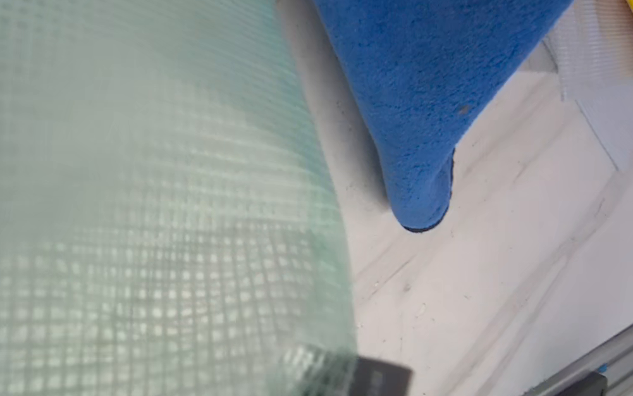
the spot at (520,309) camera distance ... 39 cm
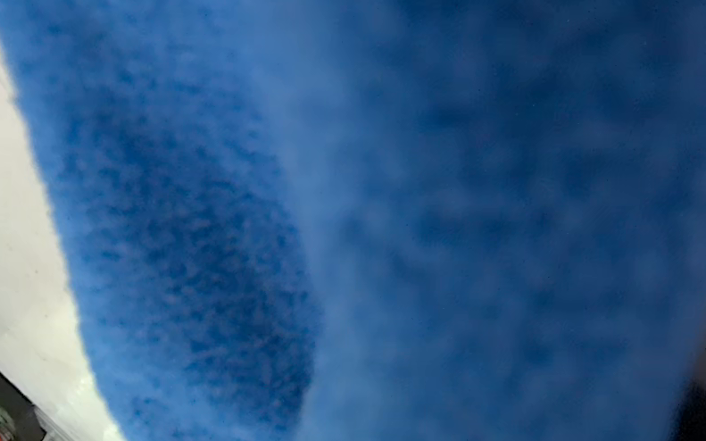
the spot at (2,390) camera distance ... 35 cm
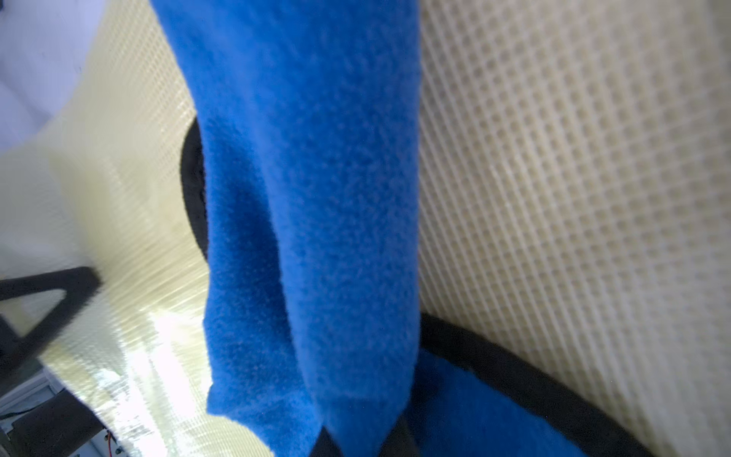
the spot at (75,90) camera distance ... 13 cm
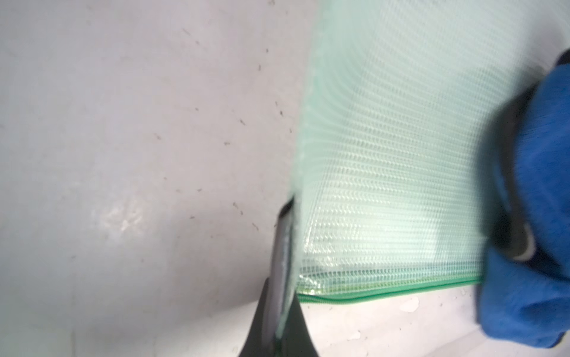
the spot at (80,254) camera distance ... 7 cm
